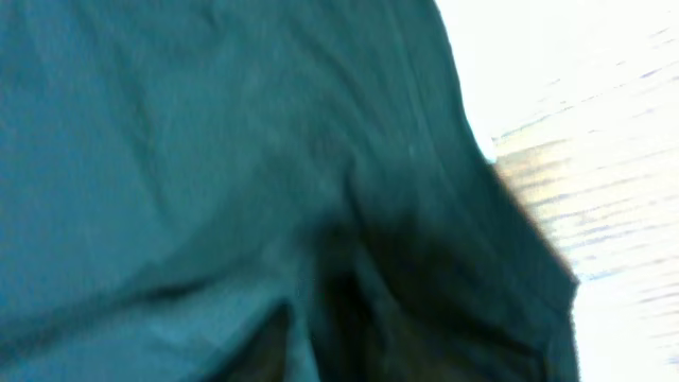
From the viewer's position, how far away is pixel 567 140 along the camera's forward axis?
159 millimetres

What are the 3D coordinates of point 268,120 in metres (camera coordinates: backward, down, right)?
(-0.190, -0.038, -0.037)

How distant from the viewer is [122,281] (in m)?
0.232

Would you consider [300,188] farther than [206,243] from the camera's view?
No

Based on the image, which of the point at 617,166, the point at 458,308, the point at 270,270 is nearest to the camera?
the point at 617,166

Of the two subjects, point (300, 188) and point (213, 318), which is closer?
point (300, 188)

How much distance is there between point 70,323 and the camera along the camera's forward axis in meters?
0.247

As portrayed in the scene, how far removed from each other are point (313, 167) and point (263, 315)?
10.0 cm

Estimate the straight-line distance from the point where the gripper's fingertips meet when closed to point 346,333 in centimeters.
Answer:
11.9

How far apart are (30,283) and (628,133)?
377mm

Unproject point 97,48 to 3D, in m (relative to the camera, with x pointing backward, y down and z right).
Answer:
(-0.189, -0.079, -0.133)

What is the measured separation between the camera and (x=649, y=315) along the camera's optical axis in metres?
0.162

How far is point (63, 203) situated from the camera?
22.9 cm

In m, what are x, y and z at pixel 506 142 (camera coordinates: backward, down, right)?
(-0.166, -0.023, 0.082)

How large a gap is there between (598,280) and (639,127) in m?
0.073

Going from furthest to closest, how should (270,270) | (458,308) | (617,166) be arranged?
(270,270) > (458,308) > (617,166)

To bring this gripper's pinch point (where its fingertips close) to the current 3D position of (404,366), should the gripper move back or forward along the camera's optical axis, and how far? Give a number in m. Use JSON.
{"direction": "back", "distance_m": 0.037}

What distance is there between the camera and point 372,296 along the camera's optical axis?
0.637 ft

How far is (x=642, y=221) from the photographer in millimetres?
156

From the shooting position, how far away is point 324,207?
0.191 m

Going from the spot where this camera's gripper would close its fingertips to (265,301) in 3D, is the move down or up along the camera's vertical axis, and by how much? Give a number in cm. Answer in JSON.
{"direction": "down", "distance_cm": 3.5}

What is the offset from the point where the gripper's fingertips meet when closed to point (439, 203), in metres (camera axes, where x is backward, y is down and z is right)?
(-0.081, -0.028, 0.053)

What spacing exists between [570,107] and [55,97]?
282 mm

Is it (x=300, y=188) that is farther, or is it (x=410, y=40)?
(x=300, y=188)

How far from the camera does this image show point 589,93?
15.3cm

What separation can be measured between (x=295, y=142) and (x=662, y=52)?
168mm

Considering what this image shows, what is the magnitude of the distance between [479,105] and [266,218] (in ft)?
0.423
